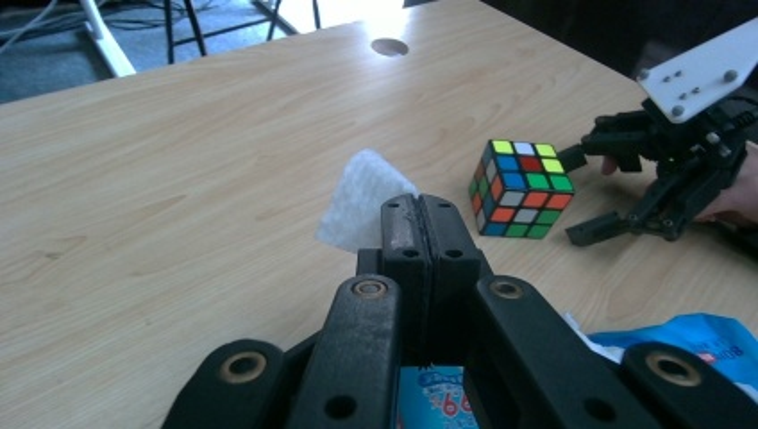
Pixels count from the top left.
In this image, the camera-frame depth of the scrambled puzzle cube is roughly 27.8 centimeters.
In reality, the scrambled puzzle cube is 8.0 centimeters wide.
